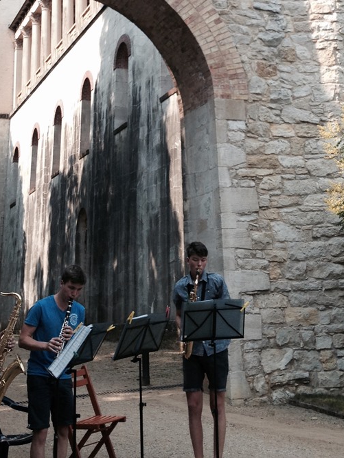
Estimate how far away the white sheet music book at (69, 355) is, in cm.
479.7
